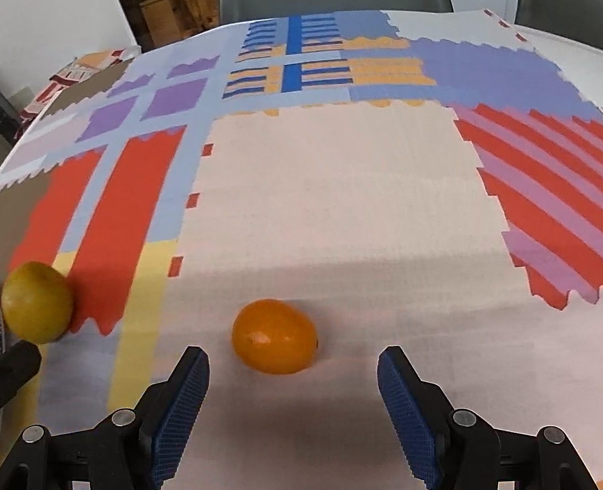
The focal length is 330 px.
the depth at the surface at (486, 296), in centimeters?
14.5
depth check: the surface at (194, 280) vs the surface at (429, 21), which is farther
surface at (429, 21)
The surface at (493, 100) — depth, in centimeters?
23.5
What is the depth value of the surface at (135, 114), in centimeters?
29.2
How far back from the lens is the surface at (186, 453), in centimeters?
12.1
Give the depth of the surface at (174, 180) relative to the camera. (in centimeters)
22.0
